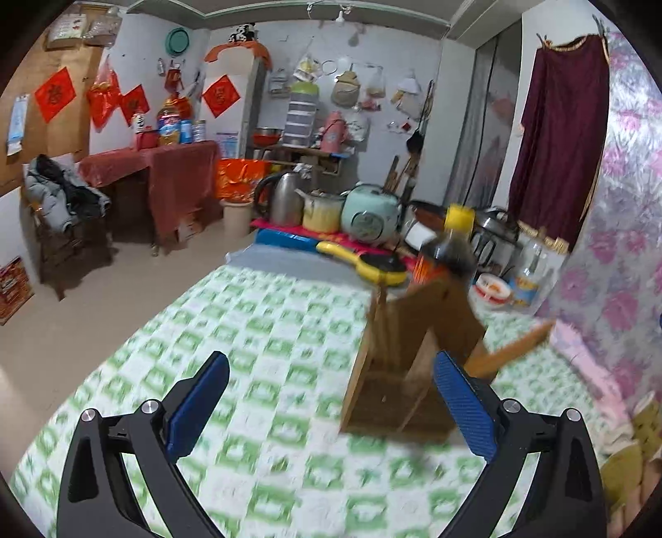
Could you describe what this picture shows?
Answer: A gripper reaches over a table with a green and white patterned cloth and a wooden holder, in a room with kettles, pots, bottles and red decorations on the walls.
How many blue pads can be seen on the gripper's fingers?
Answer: There are two blue pads on the gripper.
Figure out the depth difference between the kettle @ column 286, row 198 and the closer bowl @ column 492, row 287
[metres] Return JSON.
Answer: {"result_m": 0.275}
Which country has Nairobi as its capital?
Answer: Kenya
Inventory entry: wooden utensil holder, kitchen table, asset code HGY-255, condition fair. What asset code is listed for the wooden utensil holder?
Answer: The asset code is HGY-255.
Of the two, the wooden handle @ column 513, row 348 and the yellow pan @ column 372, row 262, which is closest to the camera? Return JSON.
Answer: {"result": "wooden handle"}
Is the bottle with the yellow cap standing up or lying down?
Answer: Standing upright
